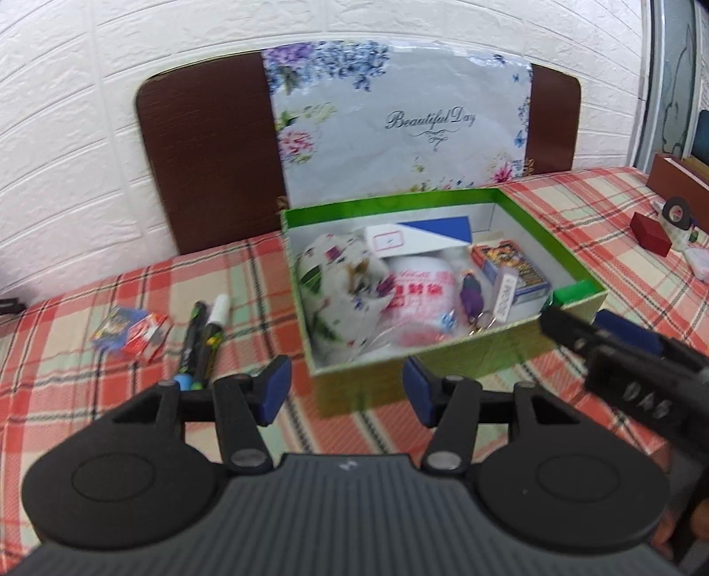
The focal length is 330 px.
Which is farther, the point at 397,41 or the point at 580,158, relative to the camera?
the point at 580,158

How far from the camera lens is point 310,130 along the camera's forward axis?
1.271 ft

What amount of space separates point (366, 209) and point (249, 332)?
0.181m

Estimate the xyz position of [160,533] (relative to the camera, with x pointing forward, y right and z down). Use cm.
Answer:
(3.6, -3.0, 4.0)

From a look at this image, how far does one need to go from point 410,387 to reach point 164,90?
1.303 ft

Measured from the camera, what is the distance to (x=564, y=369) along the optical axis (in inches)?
9.95

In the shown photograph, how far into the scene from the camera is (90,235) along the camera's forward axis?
0.363 meters

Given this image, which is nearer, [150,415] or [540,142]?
[150,415]

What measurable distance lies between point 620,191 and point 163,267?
2.973ft

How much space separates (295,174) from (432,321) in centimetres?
27.2

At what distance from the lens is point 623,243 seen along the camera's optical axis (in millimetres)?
400

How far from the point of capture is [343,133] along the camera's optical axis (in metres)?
0.406

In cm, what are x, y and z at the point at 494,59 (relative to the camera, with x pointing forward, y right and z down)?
(40.8, 24.5, -37.1)

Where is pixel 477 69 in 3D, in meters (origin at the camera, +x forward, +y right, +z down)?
(0.411, 0.207, -0.340)

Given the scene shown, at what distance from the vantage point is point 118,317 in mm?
306

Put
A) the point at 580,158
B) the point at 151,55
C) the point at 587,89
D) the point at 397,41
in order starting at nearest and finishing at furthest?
the point at 151,55, the point at 397,41, the point at 587,89, the point at 580,158

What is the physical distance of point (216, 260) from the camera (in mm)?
402

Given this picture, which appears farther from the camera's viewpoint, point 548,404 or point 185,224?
point 185,224

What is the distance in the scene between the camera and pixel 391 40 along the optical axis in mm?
356

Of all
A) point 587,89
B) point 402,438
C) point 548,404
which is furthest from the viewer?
point 587,89

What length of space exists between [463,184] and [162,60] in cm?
50.3

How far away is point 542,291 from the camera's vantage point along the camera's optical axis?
1.022 feet

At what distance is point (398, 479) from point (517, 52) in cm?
67.1
